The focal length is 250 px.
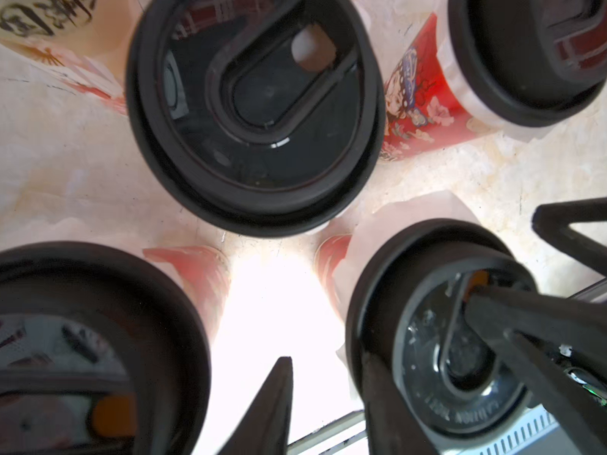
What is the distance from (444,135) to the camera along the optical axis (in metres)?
0.158

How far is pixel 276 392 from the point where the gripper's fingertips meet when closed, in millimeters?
26

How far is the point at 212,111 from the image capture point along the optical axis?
0.078 m

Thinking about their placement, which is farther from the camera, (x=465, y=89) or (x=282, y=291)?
(x=282, y=291)

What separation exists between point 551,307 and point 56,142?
34.3 centimetres

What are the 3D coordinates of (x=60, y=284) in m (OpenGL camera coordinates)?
(-0.068, -0.015, -0.079)

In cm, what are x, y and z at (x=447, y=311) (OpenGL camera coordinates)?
(5.3, -2.9, -9.0)

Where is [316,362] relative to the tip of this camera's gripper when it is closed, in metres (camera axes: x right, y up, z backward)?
(0.006, -0.085, -0.178)

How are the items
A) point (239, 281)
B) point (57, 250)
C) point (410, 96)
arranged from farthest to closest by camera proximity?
point (239, 281) → point (410, 96) → point (57, 250)

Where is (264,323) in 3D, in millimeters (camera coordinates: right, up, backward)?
(-38, -91, -266)

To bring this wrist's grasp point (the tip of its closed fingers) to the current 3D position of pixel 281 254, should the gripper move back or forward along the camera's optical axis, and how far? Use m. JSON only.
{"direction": "forward", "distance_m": 0.171}

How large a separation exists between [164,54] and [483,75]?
0.398 feet

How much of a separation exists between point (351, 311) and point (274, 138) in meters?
0.066

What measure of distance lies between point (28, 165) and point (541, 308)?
1.156ft

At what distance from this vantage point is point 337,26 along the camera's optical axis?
0.080 metres

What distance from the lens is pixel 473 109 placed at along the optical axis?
117 millimetres

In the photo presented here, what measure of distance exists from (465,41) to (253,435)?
0.495 feet

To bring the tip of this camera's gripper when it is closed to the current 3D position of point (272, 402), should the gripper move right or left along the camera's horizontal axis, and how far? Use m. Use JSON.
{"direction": "left", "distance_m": 0.017}

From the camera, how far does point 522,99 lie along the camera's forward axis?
104 mm

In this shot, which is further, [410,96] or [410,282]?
[410,96]

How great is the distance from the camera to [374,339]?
9.3 cm

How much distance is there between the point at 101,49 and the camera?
143mm

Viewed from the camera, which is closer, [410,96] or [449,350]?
[449,350]

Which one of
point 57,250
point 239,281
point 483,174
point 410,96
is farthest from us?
point 483,174

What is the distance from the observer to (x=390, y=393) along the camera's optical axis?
0.073 metres

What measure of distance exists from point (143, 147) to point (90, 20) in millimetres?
92

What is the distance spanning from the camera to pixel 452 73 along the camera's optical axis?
0.116 metres
